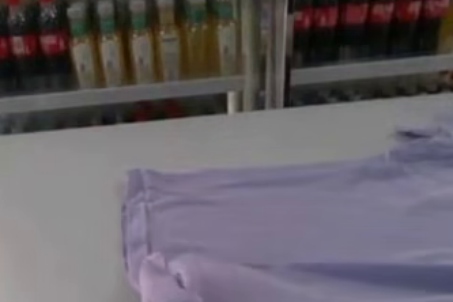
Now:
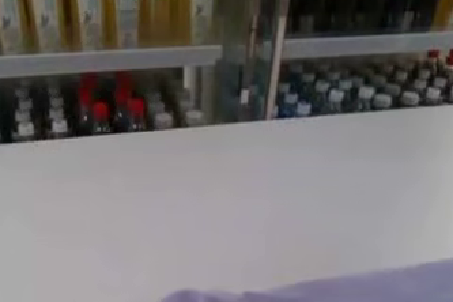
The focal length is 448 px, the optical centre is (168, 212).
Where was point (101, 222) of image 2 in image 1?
[112, 159]
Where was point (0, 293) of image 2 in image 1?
[56, 183]
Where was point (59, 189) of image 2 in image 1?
[94, 147]
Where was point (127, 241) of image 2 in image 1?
[122, 166]
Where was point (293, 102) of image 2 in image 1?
hidden
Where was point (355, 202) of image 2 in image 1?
[262, 150]
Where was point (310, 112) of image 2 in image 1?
hidden
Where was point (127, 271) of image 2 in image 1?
[118, 176]
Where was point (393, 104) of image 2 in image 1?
hidden
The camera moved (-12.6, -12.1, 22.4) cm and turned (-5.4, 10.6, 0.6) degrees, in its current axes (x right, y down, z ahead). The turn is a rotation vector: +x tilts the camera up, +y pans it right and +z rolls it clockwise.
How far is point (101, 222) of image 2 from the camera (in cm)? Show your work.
Match in image 1: (112, 159)
Lens distortion: small
With the camera's turn undone = (112, 159) rotated by (5.4, -10.6, -0.6) degrees = (22, 113)
Shift in y = 113 - 222 = -109 px
Pixels from centre = 113 - 212 = -99 px
Depth = (focal length · move down - pixels from centre · move ahead) / shift = (448 · (-12.1) - (-99) · 22.4) / (-109) = (-5420.8 - (-2217.6)) / (-109) = -3203.2 / (-109) = 29.4 cm
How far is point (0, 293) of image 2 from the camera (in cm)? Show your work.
Match in image 1: (56, 183)
Lens distortion: small
With the camera's turn undone = (56, 183) rotated by (5.4, -10.6, -0.6) degrees = (-40, 138)
Shift in y = 138 - 293 = -155 px
Pixels from centre = 138 - 212 = -74 px
Depth = (focal length · move down - pixels from centre · move ahead) / shift = (448 · (-12.1) - (-74) · 22.4) / (-155) = (-5420.8 - (-1657.6)) / (-155) = -3763.2 / (-155) = 24.3 cm
